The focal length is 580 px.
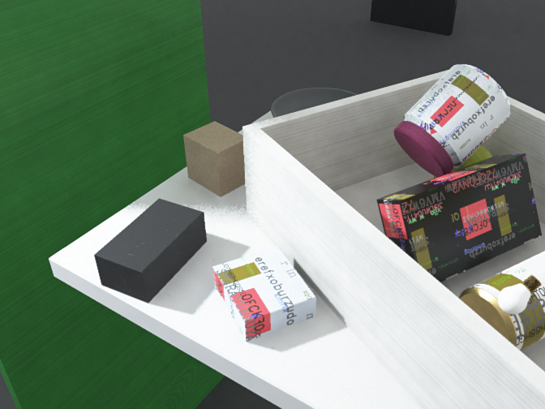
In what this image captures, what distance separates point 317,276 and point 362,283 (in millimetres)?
81

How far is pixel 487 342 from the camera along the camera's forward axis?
38.3 cm

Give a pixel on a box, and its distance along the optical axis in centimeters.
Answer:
(151, 249), 58.6 centimeters

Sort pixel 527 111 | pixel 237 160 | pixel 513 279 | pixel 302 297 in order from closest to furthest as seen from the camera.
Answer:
1. pixel 513 279
2. pixel 302 297
3. pixel 527 111
4. pixel 237 160

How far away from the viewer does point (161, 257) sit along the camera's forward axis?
584mm

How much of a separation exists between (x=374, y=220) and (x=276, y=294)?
0.613 feet

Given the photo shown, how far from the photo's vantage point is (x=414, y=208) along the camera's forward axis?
1.818 ft

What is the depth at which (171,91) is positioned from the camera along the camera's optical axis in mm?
1044

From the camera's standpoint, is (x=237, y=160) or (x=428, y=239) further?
(x=237, y=160)

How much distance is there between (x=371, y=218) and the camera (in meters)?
0.688

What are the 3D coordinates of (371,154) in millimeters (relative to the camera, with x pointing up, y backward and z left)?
(63, -736, -125)

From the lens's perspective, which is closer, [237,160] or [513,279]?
[513,279]

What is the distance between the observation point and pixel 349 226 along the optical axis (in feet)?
1.618

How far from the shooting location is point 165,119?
105.4cm

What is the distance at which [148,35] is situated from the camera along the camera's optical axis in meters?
0.955

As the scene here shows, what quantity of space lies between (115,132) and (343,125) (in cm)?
44.1

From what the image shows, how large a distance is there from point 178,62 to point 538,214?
65.0 centimetres

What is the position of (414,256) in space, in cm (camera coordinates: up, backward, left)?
(-4.9, -55.6, -13.5)
